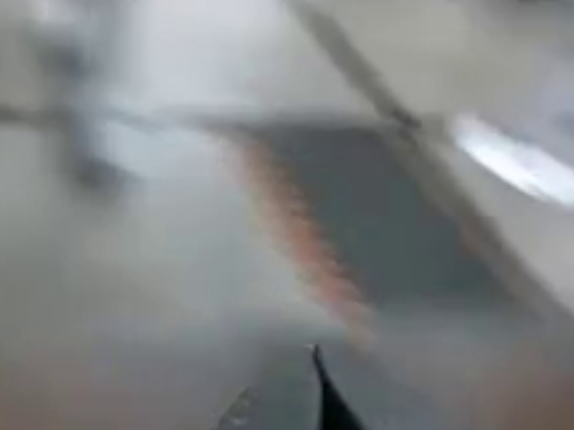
Say how far point 396,156 is from point 468,201. [m]
0.23 m

Can you tell how far point 497,153 is from the camera? [m]
2.44 m

Point 511,65 — depth? [m]
3.02 m

I'd like the distance from the camera to point 396,156. [m]
2.31 m

ok so point 142,28 and point 76,257, which one is further away from the camera in this shot
point 142,28

Measure point 68,206 to point 497,153, straight line. [m]
1.24 m

